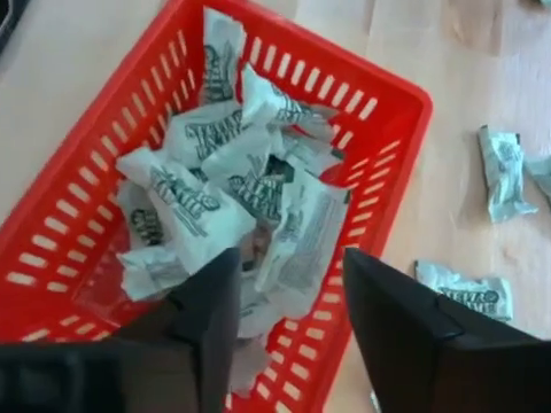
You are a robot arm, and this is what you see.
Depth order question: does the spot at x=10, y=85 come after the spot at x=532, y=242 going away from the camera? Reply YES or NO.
NO.
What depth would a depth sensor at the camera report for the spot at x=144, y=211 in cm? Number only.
15.9
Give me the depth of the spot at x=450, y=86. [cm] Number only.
22.8
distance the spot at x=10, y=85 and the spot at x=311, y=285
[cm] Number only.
17.4
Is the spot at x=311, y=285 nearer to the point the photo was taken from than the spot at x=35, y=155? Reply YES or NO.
YES.
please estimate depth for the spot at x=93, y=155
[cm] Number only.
13.3
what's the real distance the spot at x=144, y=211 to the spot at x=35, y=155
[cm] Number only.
6.5
